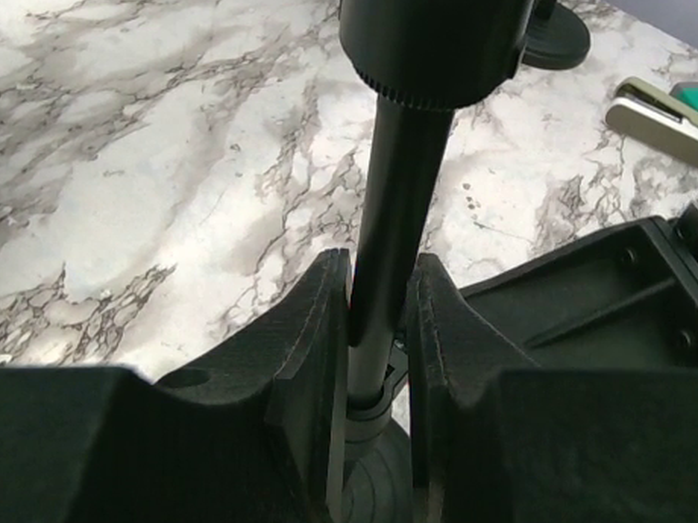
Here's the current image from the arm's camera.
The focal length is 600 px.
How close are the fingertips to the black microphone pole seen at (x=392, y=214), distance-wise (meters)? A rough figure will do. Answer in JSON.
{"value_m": 0.05}
